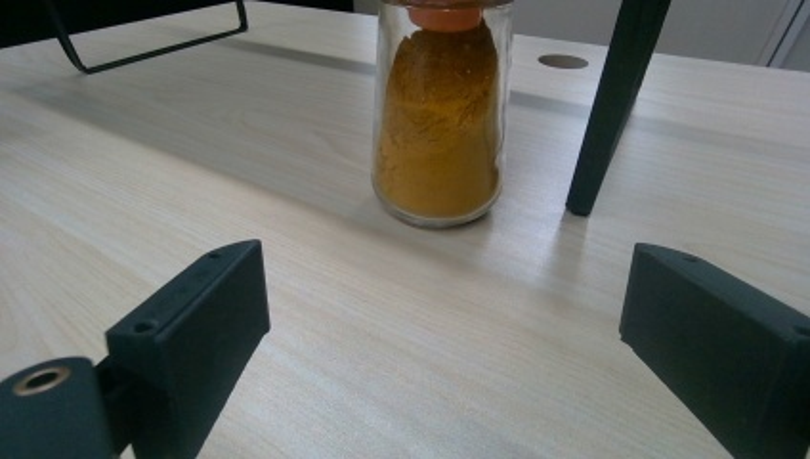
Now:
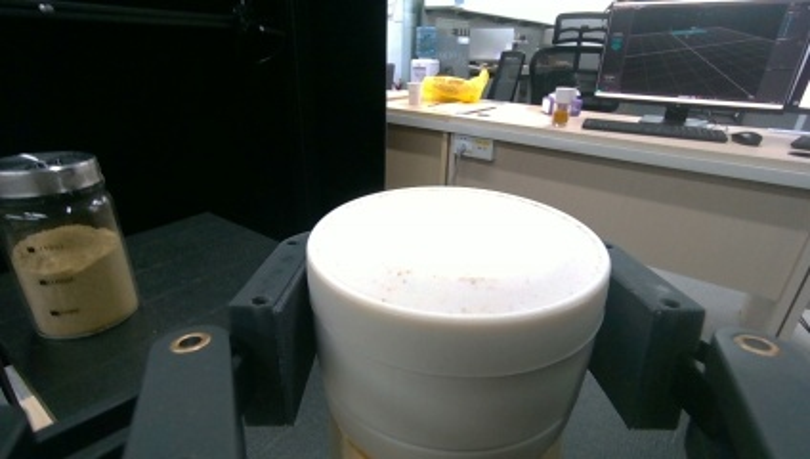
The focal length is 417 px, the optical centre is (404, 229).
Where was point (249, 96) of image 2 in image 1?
out of view
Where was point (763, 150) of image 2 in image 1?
out of view
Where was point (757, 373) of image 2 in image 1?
on the gripper
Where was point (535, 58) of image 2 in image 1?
out of view
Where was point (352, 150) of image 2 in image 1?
out of view
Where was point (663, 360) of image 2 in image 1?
on the gripper
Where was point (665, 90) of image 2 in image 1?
out of view
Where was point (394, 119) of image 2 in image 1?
out of view
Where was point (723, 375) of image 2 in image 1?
on the gripper
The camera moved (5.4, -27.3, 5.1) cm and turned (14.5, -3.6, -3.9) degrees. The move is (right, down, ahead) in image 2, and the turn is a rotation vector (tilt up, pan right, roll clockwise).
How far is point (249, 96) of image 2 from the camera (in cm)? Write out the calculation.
Match in image 1: out of view, so can't triangulate
Estimated depth ≈ 142.2 cm
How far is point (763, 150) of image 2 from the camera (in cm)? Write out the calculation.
Match in image 1: out of view, so can't triangulate
Estimated depth ≈ 115.2 cm
